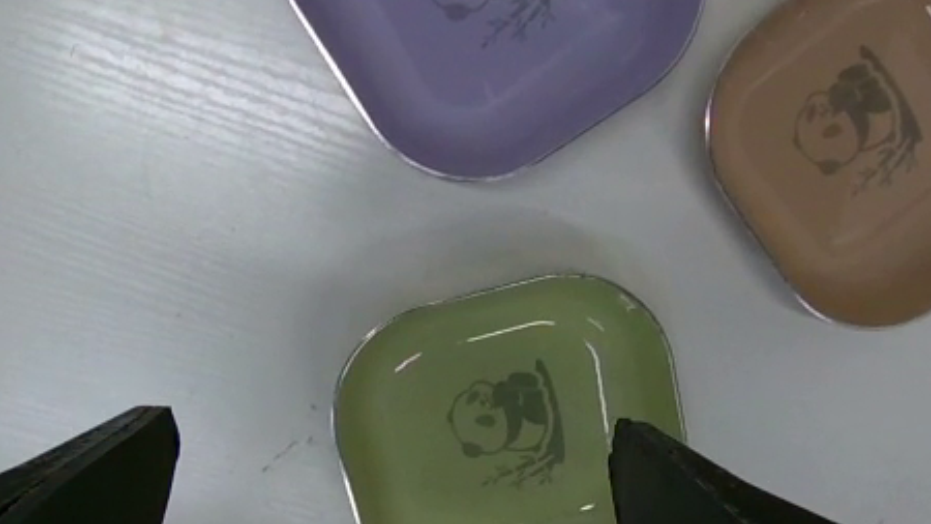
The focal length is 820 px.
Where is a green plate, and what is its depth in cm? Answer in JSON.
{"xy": [476, 411], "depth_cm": 36.7}
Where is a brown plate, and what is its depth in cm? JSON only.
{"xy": [896, 117], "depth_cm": 35.1}
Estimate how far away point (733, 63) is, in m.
0.328
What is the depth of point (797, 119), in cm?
34.8
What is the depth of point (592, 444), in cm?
37.4
